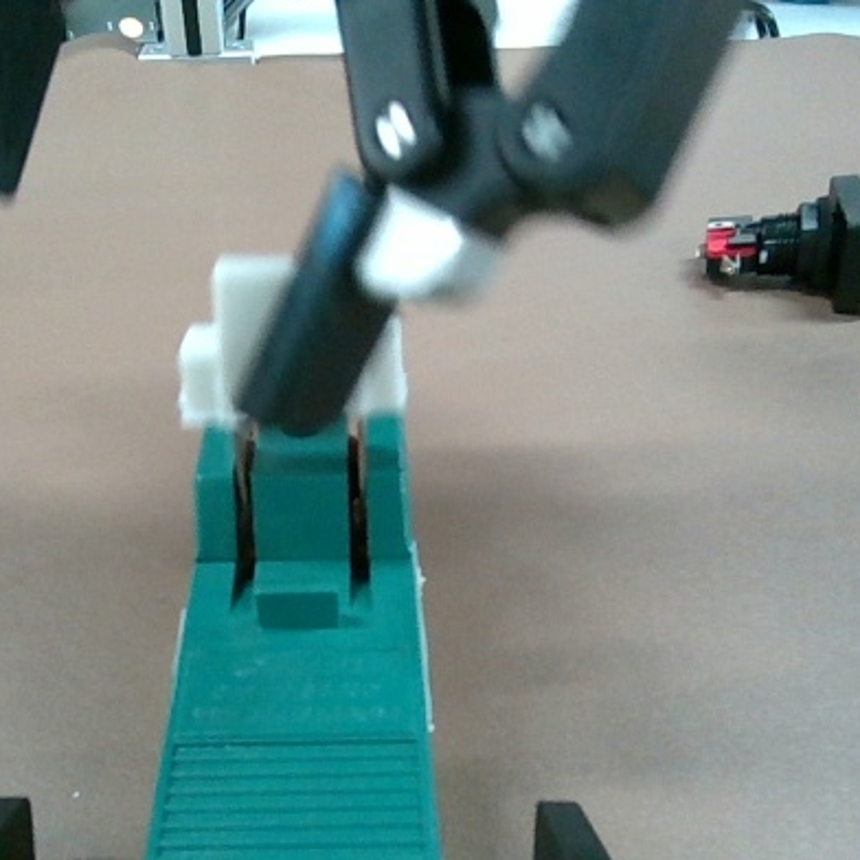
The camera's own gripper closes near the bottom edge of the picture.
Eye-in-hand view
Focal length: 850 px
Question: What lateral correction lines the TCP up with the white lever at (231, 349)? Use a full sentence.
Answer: Taken left-right from the claw, the white lever at (231, 349) is located 0.4 inches to the left.

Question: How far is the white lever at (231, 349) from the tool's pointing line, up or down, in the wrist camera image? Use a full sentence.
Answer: In the tool frame, the up-or-down offset from the tool line to the white lever at (231, 349) is 3.8 inches up.

